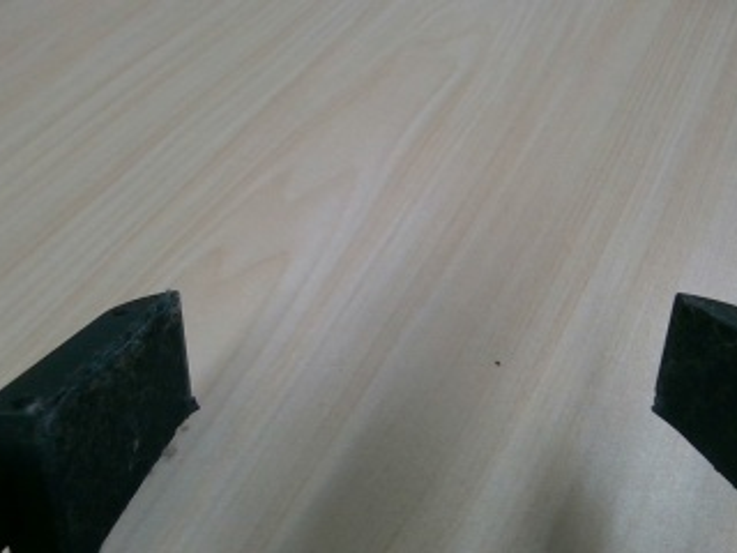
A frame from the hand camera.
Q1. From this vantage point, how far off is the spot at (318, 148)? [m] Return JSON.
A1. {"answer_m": 0.194}

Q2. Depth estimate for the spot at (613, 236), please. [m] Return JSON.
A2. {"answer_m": 0.157}

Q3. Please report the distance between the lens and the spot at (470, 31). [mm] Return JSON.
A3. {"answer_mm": 223}

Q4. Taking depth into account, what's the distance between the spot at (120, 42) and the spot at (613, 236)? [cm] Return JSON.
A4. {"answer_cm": 24.5}

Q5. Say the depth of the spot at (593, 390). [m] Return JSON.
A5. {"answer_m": 0.132}

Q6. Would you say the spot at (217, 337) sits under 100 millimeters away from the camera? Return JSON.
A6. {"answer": false}

